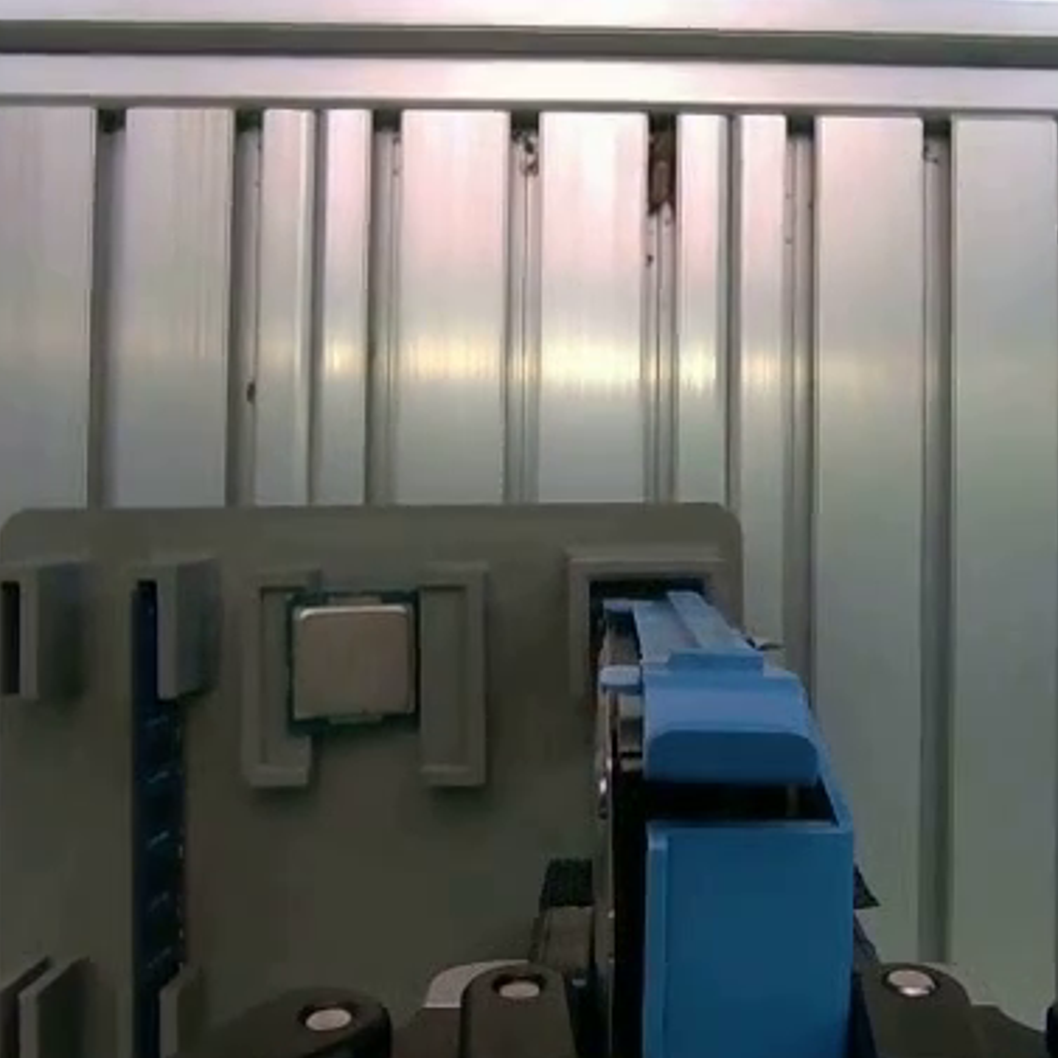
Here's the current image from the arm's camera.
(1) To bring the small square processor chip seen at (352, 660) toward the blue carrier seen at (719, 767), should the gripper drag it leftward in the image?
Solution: no
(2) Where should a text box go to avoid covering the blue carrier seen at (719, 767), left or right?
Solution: left
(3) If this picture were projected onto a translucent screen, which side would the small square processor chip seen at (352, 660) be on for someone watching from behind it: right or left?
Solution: right
